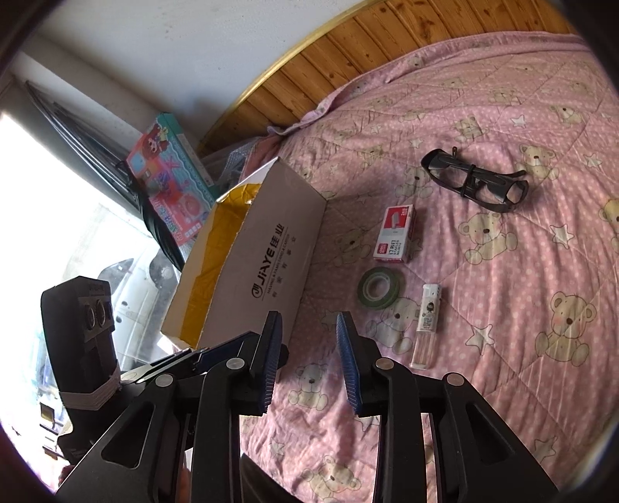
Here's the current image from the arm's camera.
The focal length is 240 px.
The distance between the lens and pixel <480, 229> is 19.6 cm.
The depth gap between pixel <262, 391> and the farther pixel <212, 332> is 16.5 cm.
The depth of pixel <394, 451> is 4.1 cm.
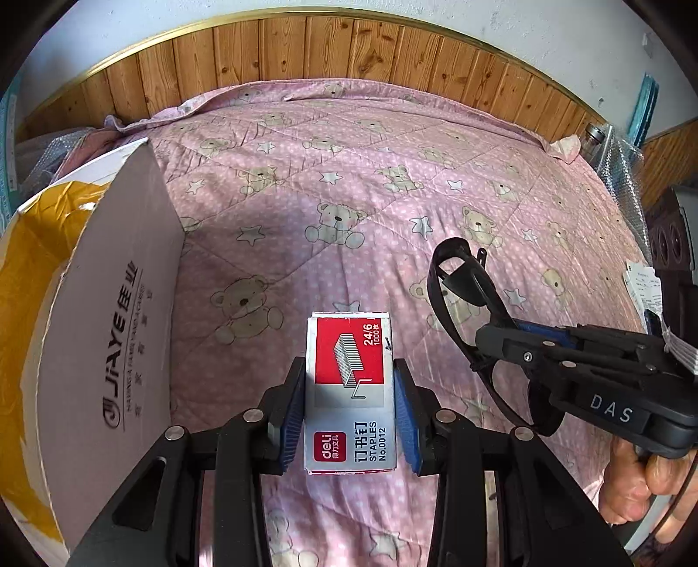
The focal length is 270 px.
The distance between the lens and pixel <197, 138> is 33.4 cm.
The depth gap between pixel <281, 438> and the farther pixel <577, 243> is 25.3 cm.
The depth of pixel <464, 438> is 6.6 cm.
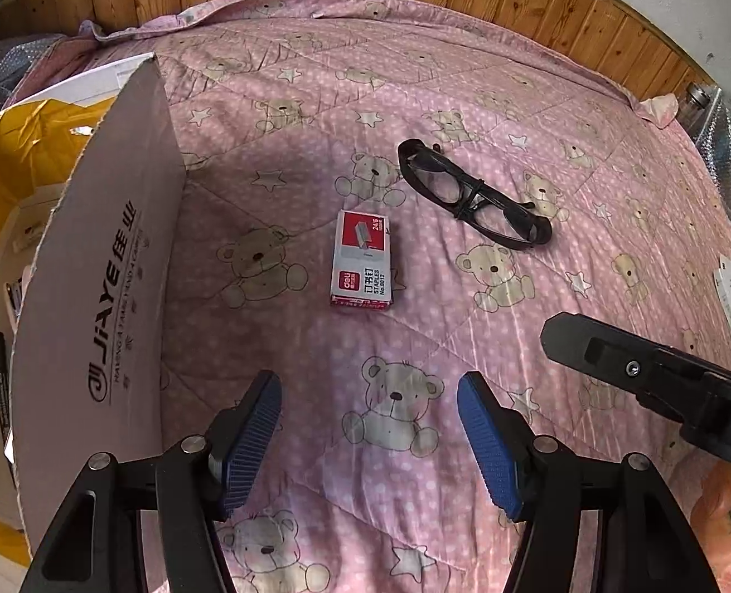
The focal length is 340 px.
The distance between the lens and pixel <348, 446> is 18.5 cm.
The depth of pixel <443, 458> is 18.8 cm.
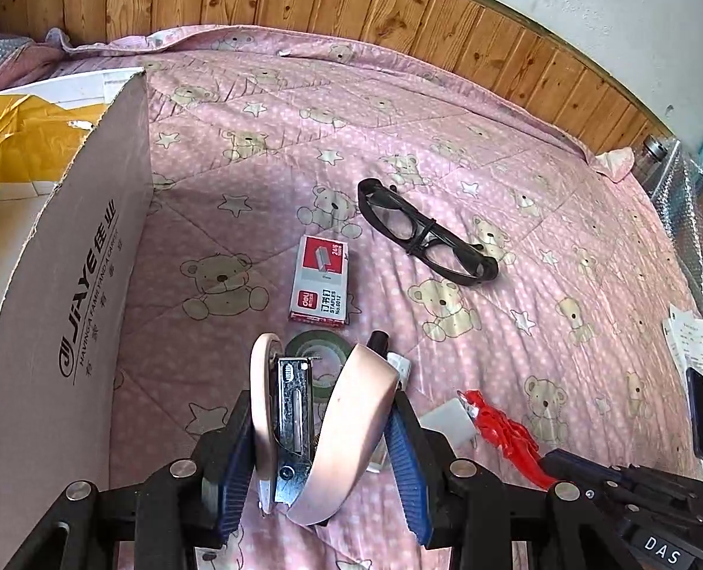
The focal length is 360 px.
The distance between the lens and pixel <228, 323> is 23.0 cm.
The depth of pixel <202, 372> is 20.5 cm.
